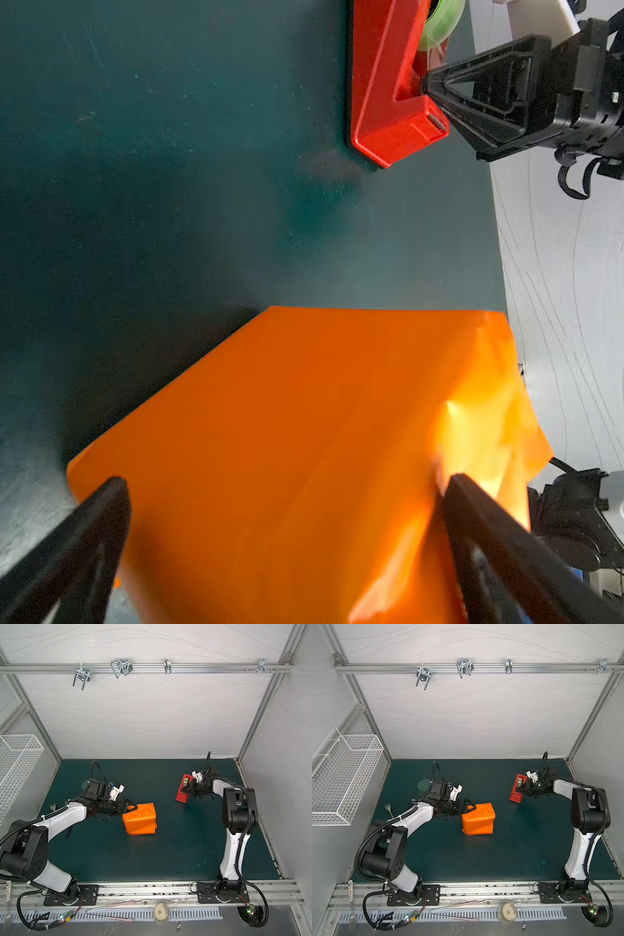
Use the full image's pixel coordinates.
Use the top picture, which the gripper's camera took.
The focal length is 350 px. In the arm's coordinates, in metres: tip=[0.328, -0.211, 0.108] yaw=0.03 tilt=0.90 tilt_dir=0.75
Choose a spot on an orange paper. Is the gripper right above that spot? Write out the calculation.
Orange paper: at (277, 432)
Spot straight below the gripper: (285, 502)
Error right in the picture ≈ 0.011 m, after correcting for the viewing angle (in raw pixels, the point is left of the landing spot)
Error up in the picture ≈ 0.012 m
Picture right, in the arm's axes = (cos(yaw), sin(yaw)) = (cos(0.03), sin(0.03)) = (1.000, 0.030)
Picture up, in the arm's axes = (-sin(yaw), cos(yaw)) = (-0.030, 1.000)
Move = error right × picture right + error up × picture up = 0.011 × (1.000, 0.030) + 0.012 × (-0.030, 1.000) = (0.011, 0.012) m
Goal = tip + move = (0.328, -0.211) + (0.011, 0.012) = (0.339, -0.199) m
Length of the move = √(0.011² + 0.012²) = 0.016 m
Lined up (within 0.02 m)? 0.016 < 0.02, so yes
